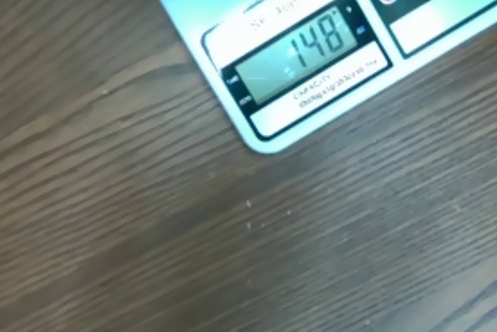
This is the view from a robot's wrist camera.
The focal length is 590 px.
### Would the display at column 305, row 51 be too wide to fit between fingers spread 0.9cm apart? Reply YES or NO.
YES

### Toward the white scale at column 314, row 13, how far does the display at column 305, row 51 need to go in each camera direction: left/right, up/down, forward/back? Use centimetres.
right 0.4cm / up 1.6cm / back 0.2cm

